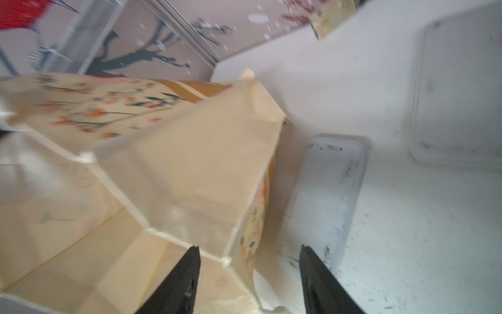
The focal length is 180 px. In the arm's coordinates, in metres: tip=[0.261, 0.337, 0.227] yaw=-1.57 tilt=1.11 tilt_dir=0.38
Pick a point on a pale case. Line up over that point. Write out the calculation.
Pale case: pixel (325, 195)
Going straight down, the gripper lands at: (337, 261)
Error right in the image ≈ 0.003 m
Error up in the image ≈ 0.079 m
Image right, in the arm's axes = (cos(yaw), sin(yaw)) = (cos(-1.57), sin(-1.57)) = (0.001, -1.000)
Image up, in the arm's axes = (-sin(yaw), cos(yaw)) = (1.000, 0.001)
Move = error right × image right + error up × image up = 0.003 × (0.001, -1.000) + 0.079 × (1.000, 0.001) = (0.079, -0.003) m
New position = tip + move = (0.261, 0.337) + (0.079, -0.003) = (0.340, 0.334) m
Length of the move = √(0.079² + (-0.003)²) = 0.079 m
Already lined up (within 0.02 m)? 0.079 ≥ 0.02, so no
